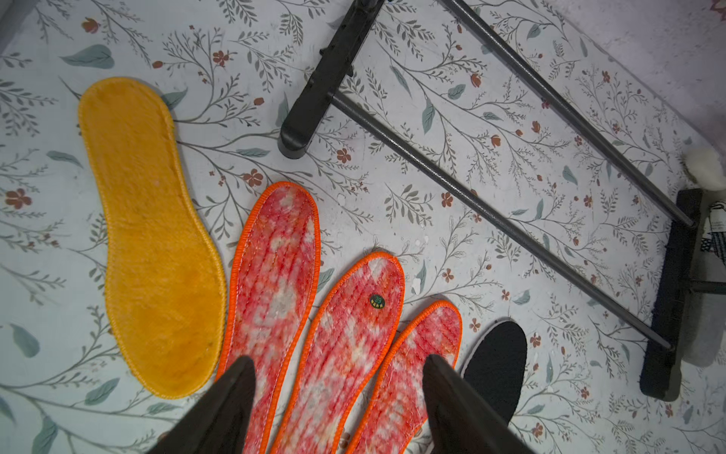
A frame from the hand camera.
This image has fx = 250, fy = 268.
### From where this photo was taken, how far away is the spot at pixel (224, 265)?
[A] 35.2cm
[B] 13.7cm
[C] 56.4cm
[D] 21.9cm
[D] 21.9cm

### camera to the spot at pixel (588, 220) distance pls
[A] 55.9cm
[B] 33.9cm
[B] 33.9cm

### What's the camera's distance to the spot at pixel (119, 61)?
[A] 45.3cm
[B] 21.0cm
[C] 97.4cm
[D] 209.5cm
[B] 21.0cm

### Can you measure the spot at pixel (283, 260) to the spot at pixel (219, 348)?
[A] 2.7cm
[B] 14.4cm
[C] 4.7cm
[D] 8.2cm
[D] 8.2cm

